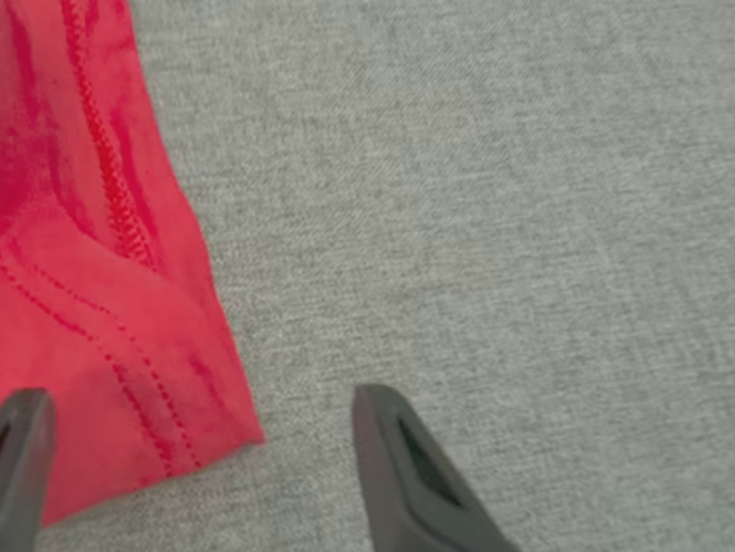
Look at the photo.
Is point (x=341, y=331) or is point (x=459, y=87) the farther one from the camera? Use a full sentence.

When point (x=341, y=331) and point (x=459, y=87) are compared by camera distance, the farther is point (x=459, y=87).

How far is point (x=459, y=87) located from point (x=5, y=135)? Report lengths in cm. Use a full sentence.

distance from point (x=459, y=87) to point (x=5, y=135) is roughly 9.7 cm

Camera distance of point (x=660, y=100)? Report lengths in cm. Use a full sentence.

Point (x=660, y=100) sits 19.0 cm from the camera.

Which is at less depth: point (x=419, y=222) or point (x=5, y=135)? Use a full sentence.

Measured from the camera, the closer of point (x=419, y=222) and point (x=5, y=135) is point (x=5, y=135).

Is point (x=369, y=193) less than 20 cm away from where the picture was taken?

yes

